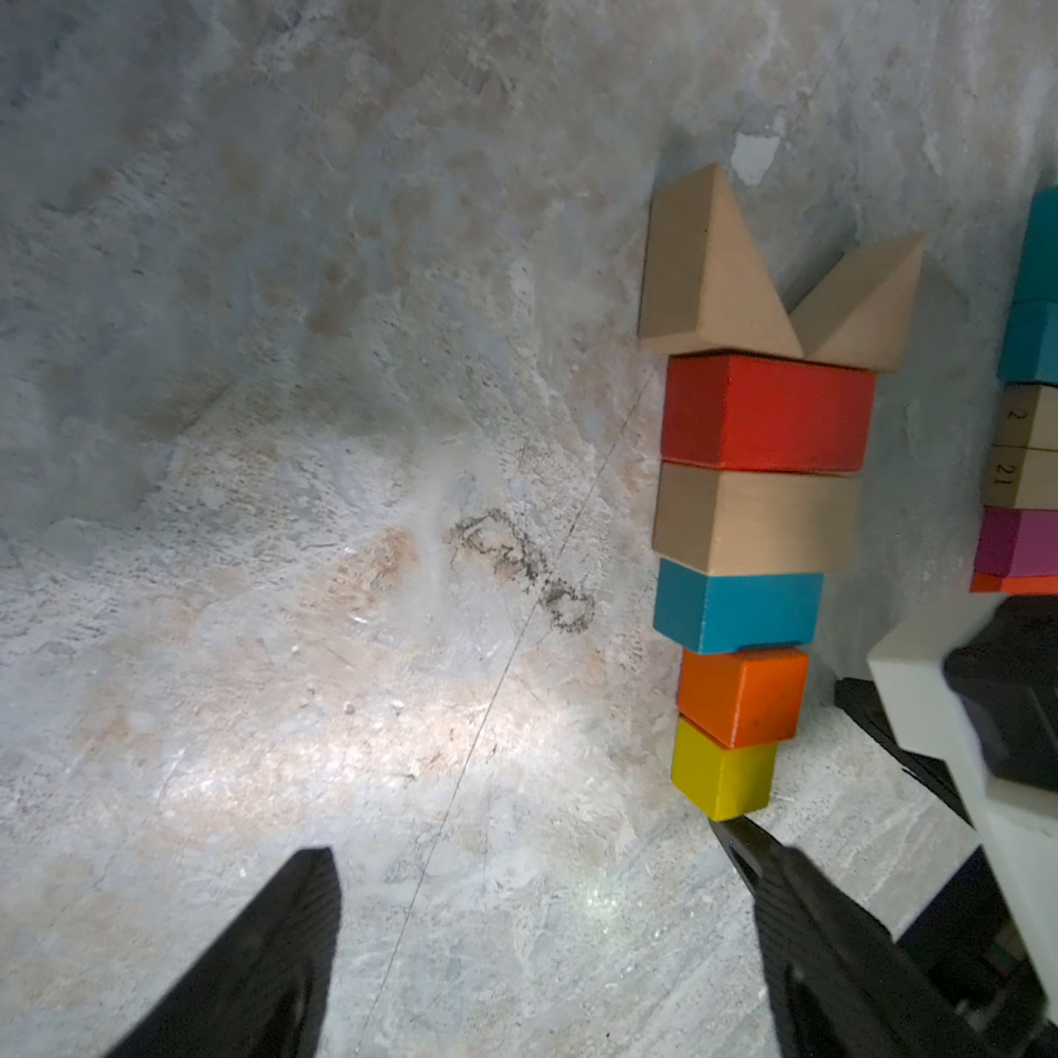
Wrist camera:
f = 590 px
With only rightward moves allowed in the camera's view, which of the orange cube at (739, 692) or the pink cube at (1032, 541) should be moved to close the gap between them?
the orange cube
If you stood facing the lens, would the pink cube at (1032, 541) be on your right compared to the teal bar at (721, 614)?
no
